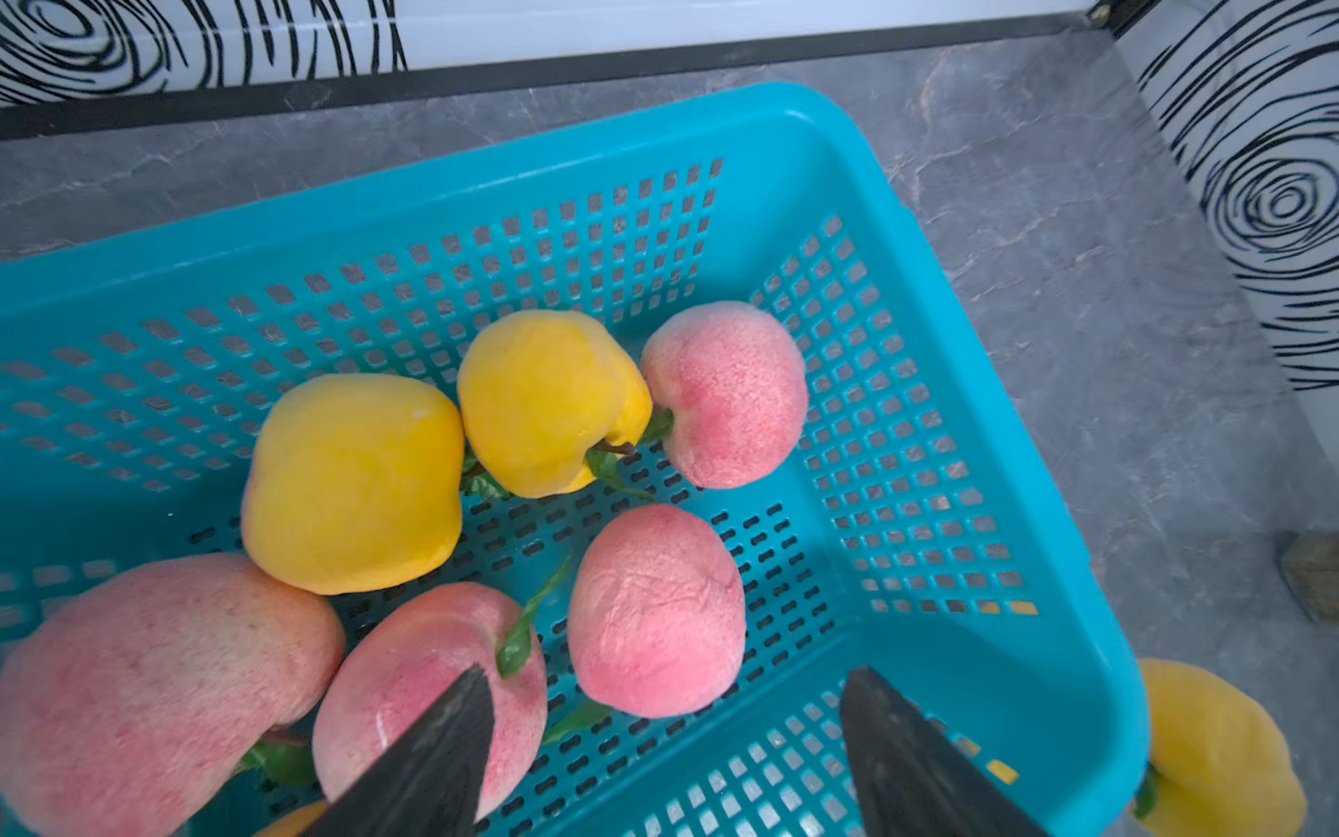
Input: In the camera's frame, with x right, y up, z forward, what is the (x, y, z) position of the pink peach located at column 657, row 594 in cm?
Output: -0.3, -5.8, 16.8
